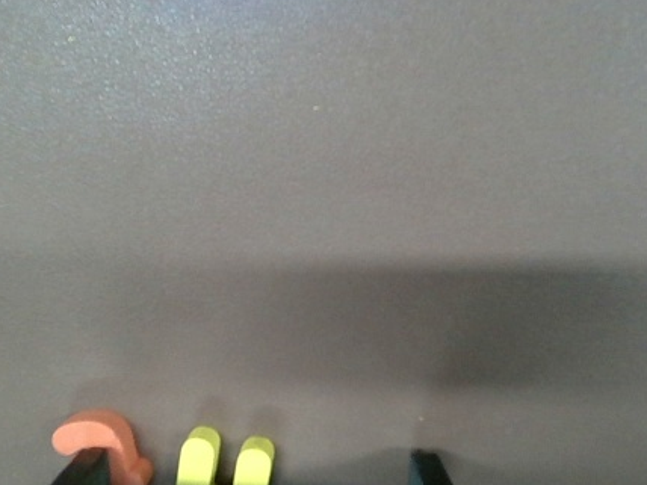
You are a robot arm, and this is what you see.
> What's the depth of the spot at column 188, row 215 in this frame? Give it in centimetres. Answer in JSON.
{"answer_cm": 14.4}
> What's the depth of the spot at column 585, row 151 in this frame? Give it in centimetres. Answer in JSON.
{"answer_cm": 14.0}
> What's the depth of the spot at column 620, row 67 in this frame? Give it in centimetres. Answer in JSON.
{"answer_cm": 13.7}
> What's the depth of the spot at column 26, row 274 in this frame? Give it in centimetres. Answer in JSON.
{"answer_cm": 14.8}
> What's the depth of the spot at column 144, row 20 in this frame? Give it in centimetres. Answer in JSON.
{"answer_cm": 13.9}
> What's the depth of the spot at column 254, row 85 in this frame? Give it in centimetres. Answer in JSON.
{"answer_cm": 14.0}
